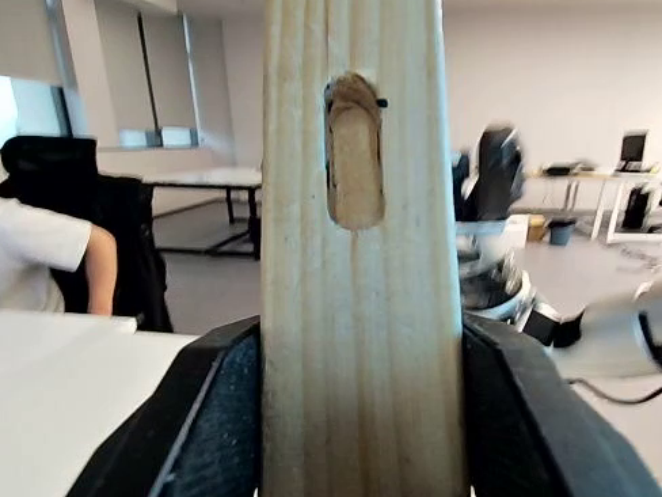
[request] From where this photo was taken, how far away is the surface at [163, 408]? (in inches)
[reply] 2.4 inches.
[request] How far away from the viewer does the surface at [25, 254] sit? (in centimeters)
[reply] 99.8 centimeters.
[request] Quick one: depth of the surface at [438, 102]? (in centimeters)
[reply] 9.1 centimeters.
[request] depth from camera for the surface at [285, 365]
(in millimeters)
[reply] 79 millimeters.
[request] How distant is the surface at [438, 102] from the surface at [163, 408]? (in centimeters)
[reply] 7.9 centimeters.
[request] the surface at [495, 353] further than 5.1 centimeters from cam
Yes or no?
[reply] Yes.
